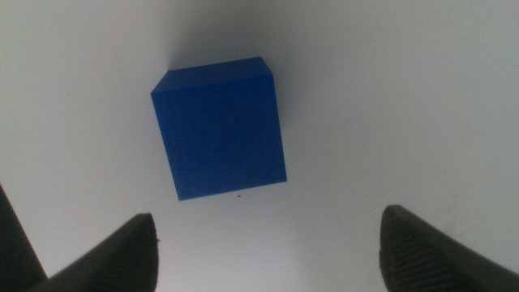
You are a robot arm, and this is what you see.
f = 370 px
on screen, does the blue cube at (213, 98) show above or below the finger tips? above
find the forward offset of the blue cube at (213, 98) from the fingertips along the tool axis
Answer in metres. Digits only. 0.043
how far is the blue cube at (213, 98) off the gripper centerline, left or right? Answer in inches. left 0.9
